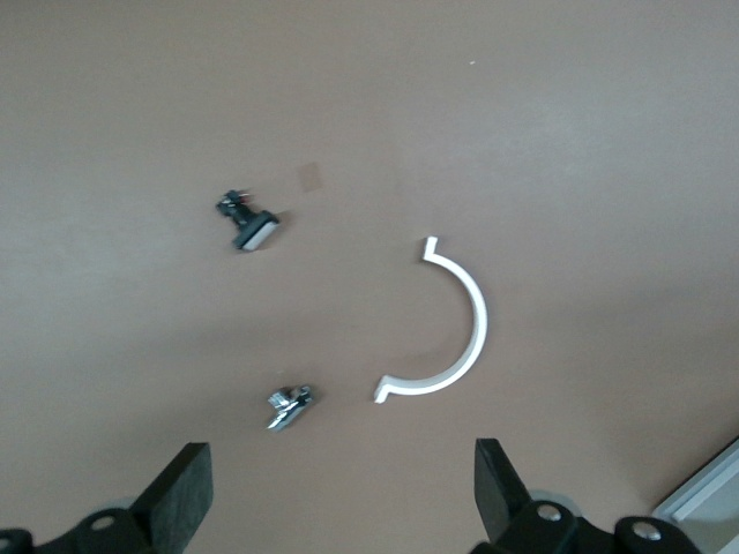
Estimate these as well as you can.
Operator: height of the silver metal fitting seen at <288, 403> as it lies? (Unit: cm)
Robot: 1.9 centimeters.
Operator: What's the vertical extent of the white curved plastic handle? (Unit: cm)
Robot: 1.7 centimeters.
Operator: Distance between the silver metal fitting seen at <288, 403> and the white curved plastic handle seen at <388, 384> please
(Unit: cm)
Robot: 11.5 centimeters.
